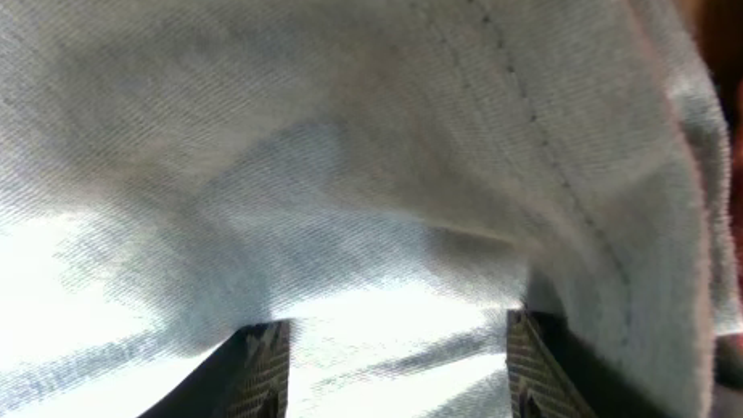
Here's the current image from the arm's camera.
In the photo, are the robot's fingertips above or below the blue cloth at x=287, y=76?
below
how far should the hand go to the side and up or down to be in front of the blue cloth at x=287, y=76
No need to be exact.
1 centimeter to the left, then 5 centimeters up
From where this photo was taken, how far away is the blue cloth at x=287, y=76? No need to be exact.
7 centimeters
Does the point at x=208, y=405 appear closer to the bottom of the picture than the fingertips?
yes
